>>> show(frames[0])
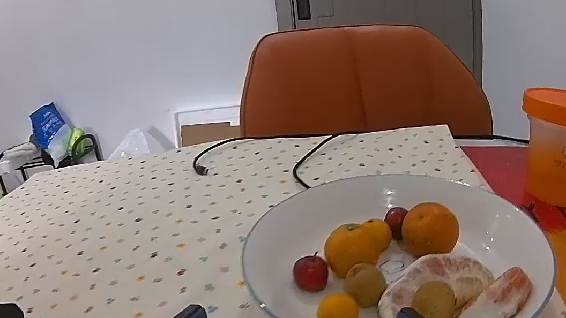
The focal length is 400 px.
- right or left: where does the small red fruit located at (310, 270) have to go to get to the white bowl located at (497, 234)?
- Right.
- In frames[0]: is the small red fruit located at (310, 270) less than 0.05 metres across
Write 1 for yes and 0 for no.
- 1
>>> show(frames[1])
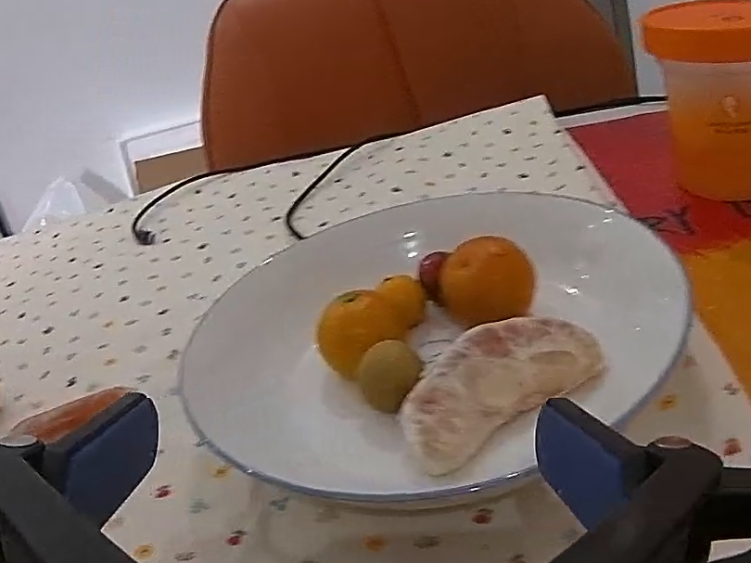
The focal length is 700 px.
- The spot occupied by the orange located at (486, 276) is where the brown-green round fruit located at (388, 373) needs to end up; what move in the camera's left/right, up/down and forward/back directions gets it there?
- Right by 0.043 metres; up by 0.035 metres; forward by 0.029 metres.
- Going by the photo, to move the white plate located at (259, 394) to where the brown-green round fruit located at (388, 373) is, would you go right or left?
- Right.
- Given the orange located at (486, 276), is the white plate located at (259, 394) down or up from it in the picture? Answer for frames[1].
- Down.
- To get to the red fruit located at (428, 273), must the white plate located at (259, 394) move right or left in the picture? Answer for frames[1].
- Right.
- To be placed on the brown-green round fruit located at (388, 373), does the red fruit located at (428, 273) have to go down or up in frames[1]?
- Down.
